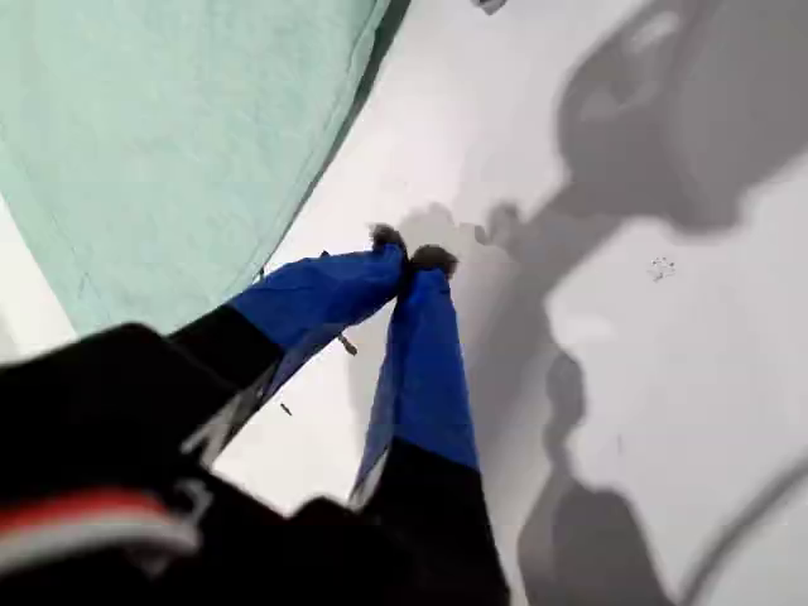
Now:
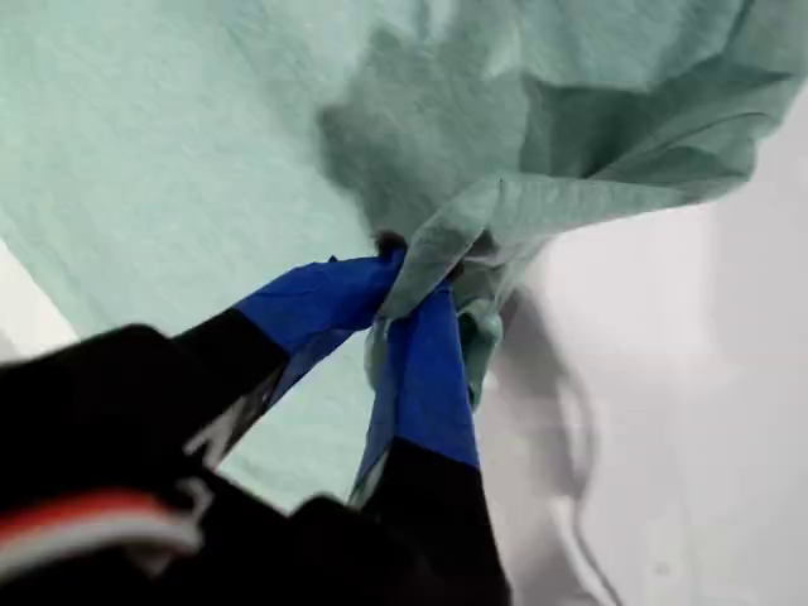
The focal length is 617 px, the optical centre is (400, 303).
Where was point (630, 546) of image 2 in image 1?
[605, 371]
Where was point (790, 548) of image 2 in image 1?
out of view
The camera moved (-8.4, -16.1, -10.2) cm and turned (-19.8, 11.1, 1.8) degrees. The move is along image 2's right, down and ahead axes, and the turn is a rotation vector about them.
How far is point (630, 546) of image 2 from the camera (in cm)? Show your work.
Same point in image 1: (605, 371)
Lens distortion: small
Without the rotation = (605, 371) rotated by (19.8, -11.1, -1.8) degrees = (480, 151)
Disparity in y = 151 − 546 = -395 px
Pixels from centre = 151 − 303 = -152 px
Depth = (focal length × move down − pixels from centre × move ahead) ÷ disparity = (617 × (-16.1) − (-152) × (-10.2)) ÷ (-395) = (-9933.7 − 1550.4) ÷ (-395) = -11484.1 ÷ (-395) = 29.1 cm
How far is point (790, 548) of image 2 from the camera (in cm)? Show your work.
Same point in image 1: out of view, so can't triangulate
Depth ≈ 26.5 cm
